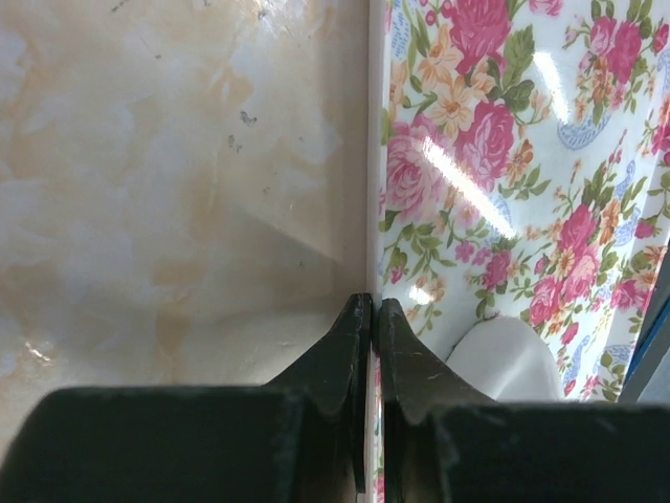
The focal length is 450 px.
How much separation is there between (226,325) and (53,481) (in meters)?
0.10

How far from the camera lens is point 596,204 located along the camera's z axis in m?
0.21

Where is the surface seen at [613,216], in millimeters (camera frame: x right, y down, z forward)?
(147, -19, 226)

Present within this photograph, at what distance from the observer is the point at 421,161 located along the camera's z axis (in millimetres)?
143

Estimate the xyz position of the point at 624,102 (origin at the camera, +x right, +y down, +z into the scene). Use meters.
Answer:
(0.132, -0.068, 0.194)

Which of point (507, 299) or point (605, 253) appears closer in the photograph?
point (507, 299)

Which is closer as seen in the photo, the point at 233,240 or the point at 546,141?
the point at 233,240

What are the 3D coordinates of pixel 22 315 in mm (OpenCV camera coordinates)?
(-66, 14, 101)

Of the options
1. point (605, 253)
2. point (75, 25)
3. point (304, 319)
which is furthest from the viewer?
point (605, 253)

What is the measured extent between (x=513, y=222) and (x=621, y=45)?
88mm

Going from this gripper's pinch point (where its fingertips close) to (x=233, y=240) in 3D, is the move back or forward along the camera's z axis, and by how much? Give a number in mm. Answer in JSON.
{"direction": "back", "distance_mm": 28}

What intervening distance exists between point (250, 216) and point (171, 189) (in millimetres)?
21

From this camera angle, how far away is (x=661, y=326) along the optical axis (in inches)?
13.33

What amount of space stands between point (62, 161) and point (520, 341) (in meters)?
0.17

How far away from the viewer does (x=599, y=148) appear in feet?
0.64

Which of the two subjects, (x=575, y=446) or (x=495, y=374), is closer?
(x=575, y=446)

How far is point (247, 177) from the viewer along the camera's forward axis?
0.12 meters

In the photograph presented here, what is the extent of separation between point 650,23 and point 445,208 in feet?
0.43

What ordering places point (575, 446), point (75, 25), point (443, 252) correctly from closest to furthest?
1. point (575, 446)
2. point (75, 25)
3. point (443, 252)

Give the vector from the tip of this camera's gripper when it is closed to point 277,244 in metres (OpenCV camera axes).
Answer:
(-0.028, -0.021, -0.021)

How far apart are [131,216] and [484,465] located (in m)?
0.10

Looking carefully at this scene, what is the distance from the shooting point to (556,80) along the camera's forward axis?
0.538 ft

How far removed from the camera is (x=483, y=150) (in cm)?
15.6

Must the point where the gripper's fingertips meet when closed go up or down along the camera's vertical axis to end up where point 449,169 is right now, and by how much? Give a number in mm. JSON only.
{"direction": "up", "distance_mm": 47}

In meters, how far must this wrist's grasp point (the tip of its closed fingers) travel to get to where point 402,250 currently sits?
0.02

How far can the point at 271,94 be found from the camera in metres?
0.11

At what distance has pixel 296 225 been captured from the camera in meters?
0.13
